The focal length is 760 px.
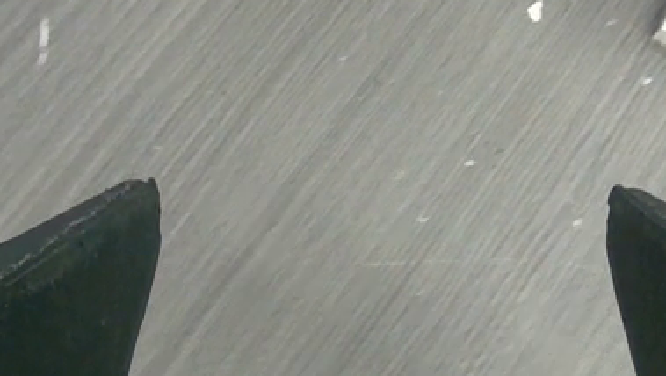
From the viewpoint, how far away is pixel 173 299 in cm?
35.4

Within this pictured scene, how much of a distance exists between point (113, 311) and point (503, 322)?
24.3 centimetres

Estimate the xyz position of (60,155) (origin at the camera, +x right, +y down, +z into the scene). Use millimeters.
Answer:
(-127, -16, 366)

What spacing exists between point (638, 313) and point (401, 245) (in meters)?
0.223

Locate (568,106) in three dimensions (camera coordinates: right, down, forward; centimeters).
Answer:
(11.2, -3.9, 35.2)

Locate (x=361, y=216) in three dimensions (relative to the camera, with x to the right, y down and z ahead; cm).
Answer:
(1.4, 1.3, 35.3)

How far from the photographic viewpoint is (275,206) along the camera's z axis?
35.6 centimetres

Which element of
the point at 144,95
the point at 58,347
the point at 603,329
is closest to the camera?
the point at 58,347

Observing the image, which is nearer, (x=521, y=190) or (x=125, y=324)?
(x=125, y=324)

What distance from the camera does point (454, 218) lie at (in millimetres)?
349

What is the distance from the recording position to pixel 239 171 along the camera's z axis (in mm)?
359

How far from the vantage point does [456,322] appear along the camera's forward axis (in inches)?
13.53

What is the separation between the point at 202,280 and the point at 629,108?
214mm

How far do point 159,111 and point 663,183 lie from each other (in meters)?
0.239

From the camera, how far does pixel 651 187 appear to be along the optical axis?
0.345 meters

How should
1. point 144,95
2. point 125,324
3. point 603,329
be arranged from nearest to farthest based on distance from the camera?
point 125,324
point 603,329
point 144,95

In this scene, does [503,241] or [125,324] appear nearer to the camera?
[125,324]

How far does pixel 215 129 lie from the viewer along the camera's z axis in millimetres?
363

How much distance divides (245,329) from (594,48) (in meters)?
0.210

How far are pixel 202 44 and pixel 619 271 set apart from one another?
27.1cm

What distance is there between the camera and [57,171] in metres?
0.365

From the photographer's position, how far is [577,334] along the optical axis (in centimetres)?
33.9

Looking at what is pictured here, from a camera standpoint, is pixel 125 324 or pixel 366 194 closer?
pixel 125 324
